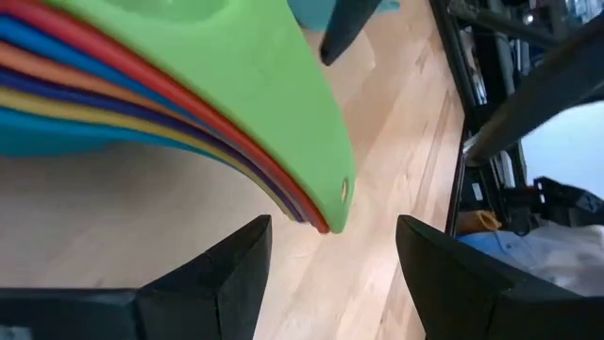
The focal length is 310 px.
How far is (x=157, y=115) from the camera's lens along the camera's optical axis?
6.3 cm

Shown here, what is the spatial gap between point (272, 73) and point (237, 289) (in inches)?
2.05

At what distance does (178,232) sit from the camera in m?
0.127

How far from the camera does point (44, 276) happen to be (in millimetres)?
92

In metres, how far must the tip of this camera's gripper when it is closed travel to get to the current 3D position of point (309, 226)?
0.086

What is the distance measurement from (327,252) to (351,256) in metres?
0.031

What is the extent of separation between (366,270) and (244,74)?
0.209 meters

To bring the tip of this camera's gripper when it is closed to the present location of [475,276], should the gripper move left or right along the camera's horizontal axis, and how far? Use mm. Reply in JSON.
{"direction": "right", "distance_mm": 26}

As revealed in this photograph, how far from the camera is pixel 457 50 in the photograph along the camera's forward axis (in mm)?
554

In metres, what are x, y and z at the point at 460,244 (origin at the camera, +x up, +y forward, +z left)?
(-0.019, 0.081, -0.041)

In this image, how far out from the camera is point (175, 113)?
0.206ft

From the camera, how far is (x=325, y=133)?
0.095 meters

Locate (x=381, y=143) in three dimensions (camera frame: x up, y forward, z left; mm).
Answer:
(29, 289, -73)

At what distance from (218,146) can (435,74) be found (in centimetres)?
48.2

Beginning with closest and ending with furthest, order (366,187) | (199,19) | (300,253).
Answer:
1. (199,19)
2. (300,253)
3. (366,187)

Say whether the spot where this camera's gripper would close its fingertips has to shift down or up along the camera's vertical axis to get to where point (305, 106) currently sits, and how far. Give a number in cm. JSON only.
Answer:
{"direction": "up", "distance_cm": 3.8}

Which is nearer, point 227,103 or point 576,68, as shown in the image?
point 227,103

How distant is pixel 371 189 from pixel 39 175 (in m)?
0.220

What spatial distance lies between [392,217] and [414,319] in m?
0.102

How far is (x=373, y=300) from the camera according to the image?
24.3 cm

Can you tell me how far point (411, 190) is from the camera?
32.7 centimetres

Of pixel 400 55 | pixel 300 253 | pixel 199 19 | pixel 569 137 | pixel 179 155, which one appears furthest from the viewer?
pixel 569 137

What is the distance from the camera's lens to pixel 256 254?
83 millimetres

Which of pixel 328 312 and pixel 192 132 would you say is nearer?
pixel 192 132

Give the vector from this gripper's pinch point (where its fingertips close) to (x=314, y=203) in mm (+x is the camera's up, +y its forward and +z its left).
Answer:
(10, -17, 7)

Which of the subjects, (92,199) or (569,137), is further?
(569,137)

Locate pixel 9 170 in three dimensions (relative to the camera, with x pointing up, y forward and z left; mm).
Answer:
(1, 90, 87)
